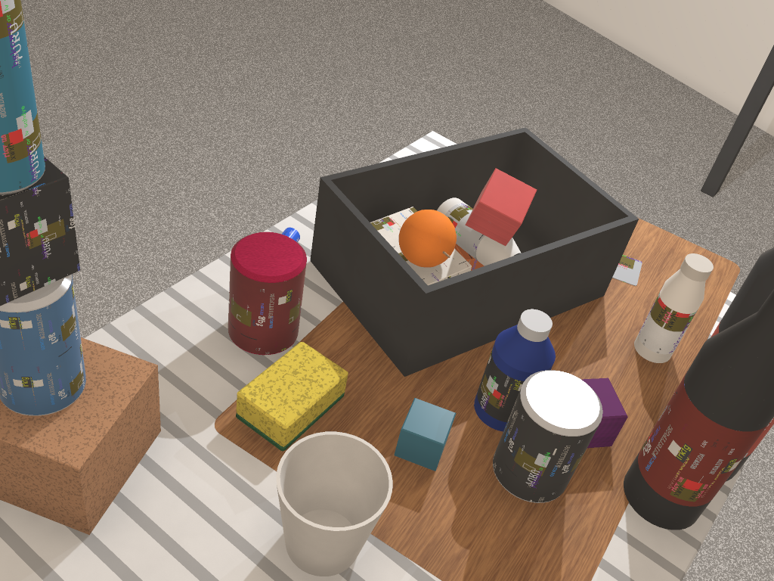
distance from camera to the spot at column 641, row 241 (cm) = 110.7
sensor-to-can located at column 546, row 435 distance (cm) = 70.5
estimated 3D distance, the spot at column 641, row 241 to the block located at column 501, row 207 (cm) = 31.1
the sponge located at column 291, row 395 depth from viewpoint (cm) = 77.4
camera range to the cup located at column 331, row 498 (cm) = 71.9
